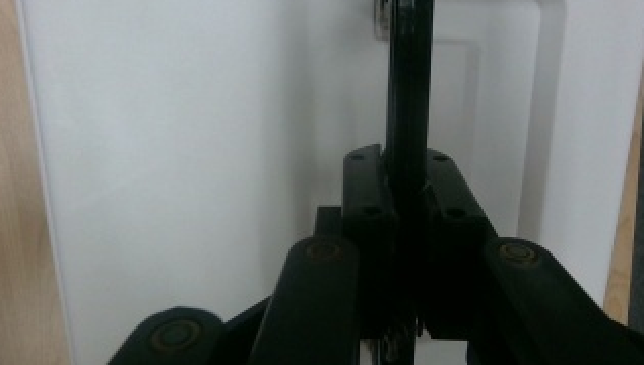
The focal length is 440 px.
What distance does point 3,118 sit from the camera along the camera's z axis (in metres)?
0.262

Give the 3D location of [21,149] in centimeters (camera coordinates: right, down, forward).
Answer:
(-17.6, -2.0, 26.9)

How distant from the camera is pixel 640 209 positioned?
1174 mm

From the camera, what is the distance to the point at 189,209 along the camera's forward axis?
0.273 metres

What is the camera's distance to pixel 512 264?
70mm

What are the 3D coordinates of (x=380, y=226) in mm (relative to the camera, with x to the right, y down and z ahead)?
(11, 8, 79)

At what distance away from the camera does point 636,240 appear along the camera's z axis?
1194 mm

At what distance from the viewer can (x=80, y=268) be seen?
0.947ft

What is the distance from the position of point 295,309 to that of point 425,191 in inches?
1.54

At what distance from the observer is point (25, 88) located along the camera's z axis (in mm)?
261

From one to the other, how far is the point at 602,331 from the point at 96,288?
0.989 feet

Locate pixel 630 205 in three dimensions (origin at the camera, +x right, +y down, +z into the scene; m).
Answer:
(0.290, 0.022, 0.395)

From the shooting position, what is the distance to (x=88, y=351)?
30.4cm

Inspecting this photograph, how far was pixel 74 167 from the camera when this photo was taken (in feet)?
0.885

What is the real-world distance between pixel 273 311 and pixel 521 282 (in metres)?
0.037
